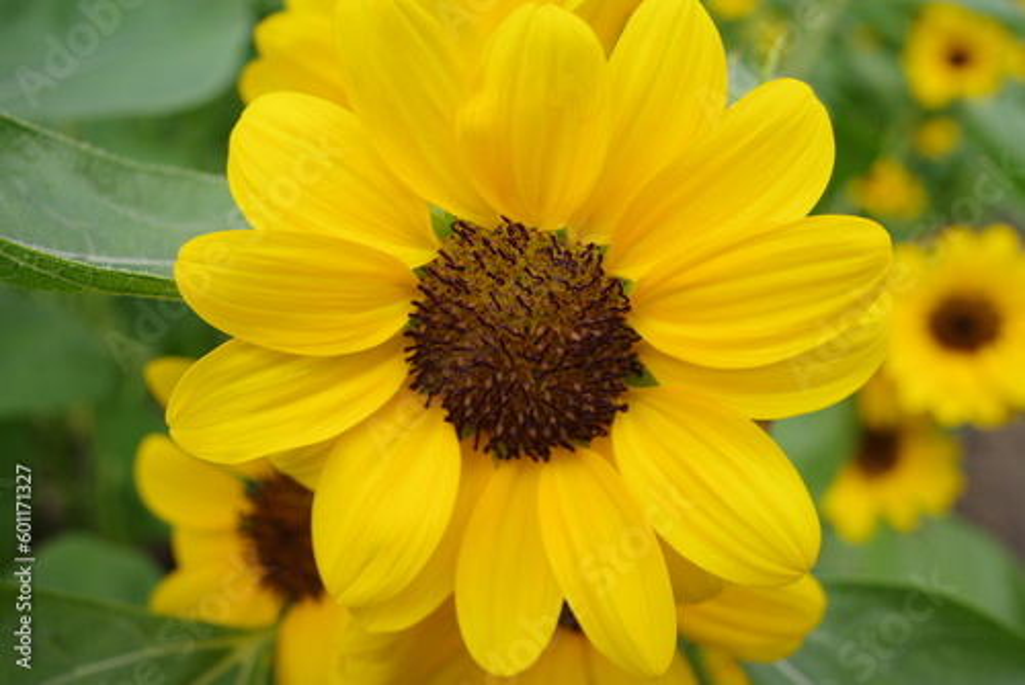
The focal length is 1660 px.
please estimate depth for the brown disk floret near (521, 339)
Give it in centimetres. 27.7 centimetres
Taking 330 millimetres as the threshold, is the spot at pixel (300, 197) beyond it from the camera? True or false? false
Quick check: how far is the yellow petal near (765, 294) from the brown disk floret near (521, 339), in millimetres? 44 millimetres
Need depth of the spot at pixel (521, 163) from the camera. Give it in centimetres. 25.8 centimetres
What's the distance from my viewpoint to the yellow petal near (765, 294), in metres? 0.255 metres
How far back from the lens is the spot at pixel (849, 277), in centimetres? 25.1 centimetres
